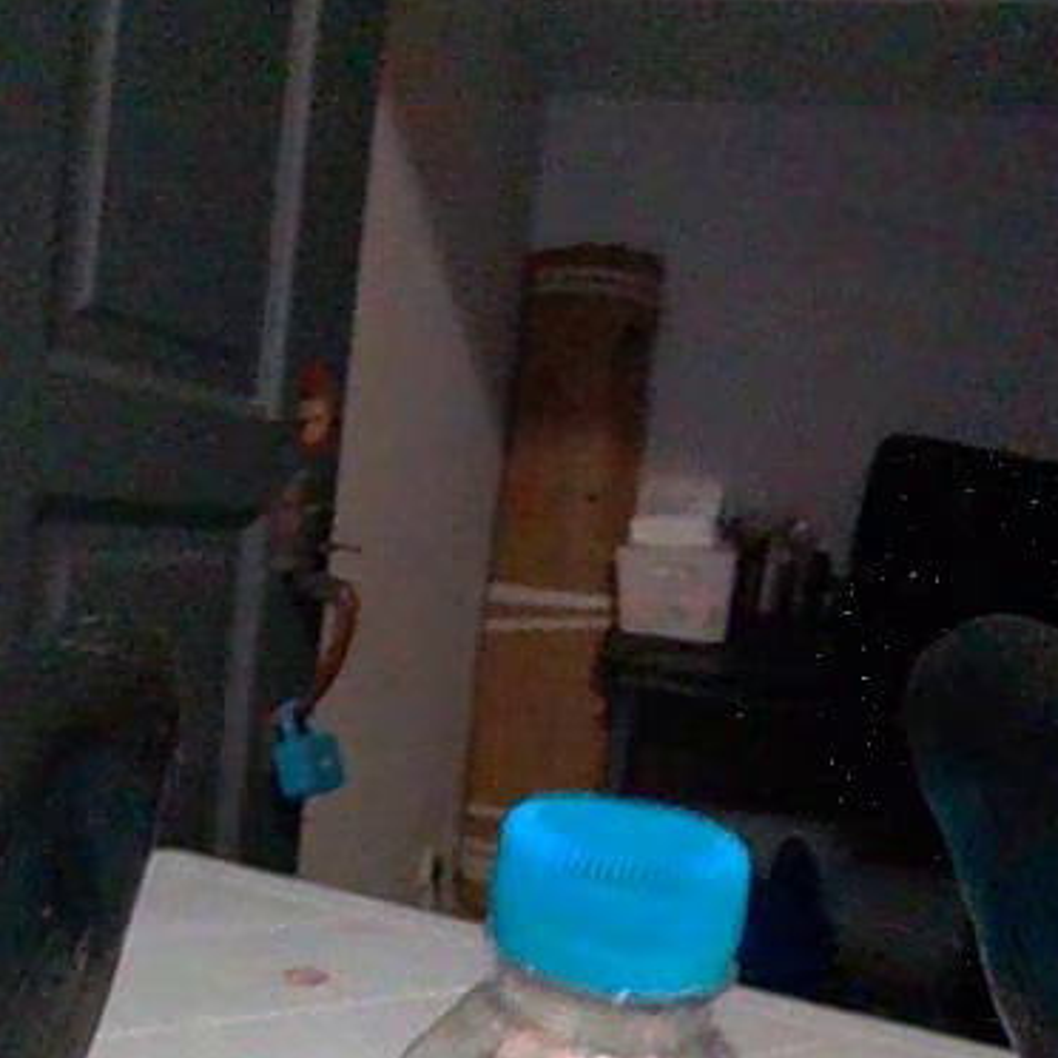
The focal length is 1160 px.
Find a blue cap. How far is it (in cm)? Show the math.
Location: (618, 897)
Edges: (490, 877), (745, 920)
Apparent size = √((745 − 490)² + (920 − 877)²) = 259 px
Physical size ≈ 2.8 cm
Depth = focal length × physical size ÷ apparent size = 1160 × 2.8 ÷ 259 = 12.5 cm
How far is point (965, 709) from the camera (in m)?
0.093
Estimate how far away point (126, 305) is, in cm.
67.7
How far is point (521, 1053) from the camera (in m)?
0.128
